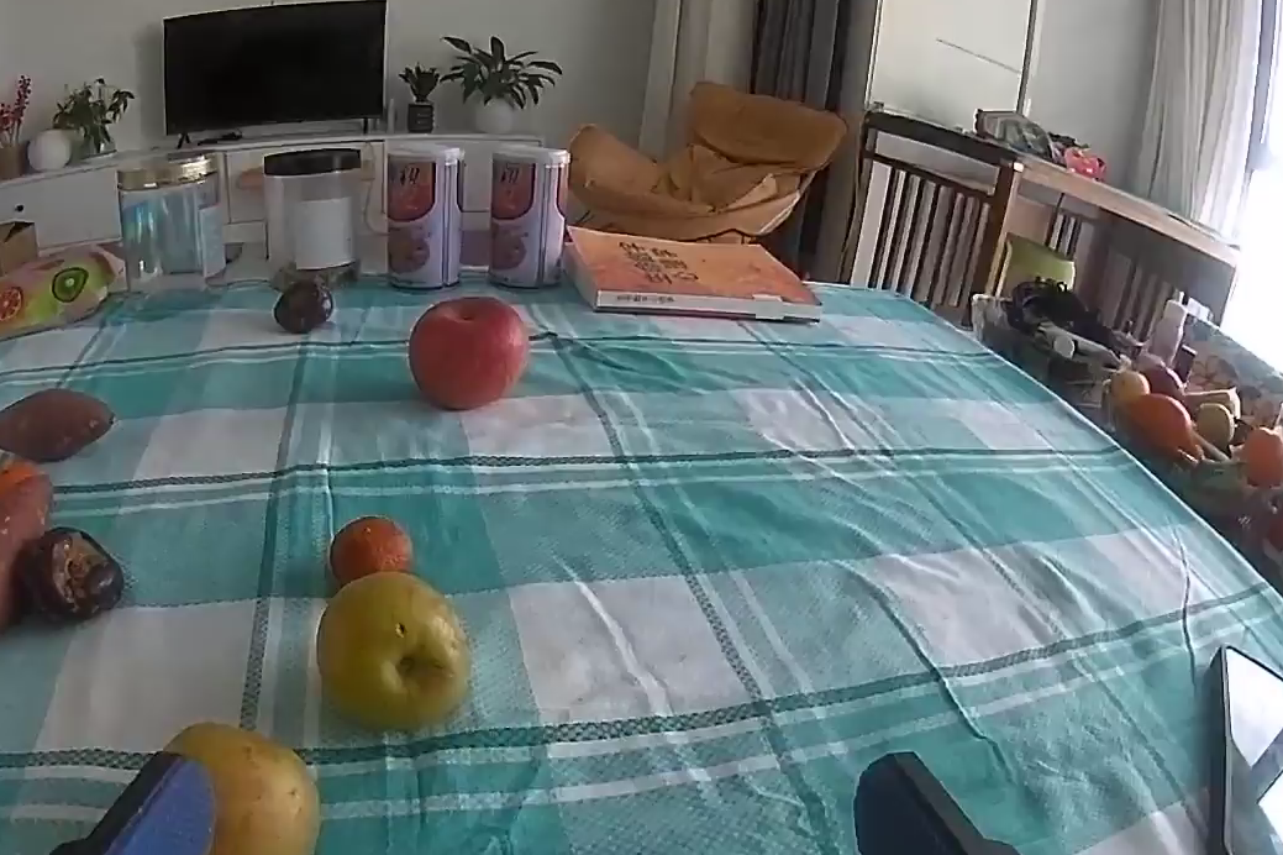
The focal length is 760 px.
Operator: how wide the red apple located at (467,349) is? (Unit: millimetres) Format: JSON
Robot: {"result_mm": 66}
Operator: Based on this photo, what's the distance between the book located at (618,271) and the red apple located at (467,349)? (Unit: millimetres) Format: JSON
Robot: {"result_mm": 254}
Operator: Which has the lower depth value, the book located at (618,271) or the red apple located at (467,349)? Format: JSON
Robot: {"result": "red apple"}
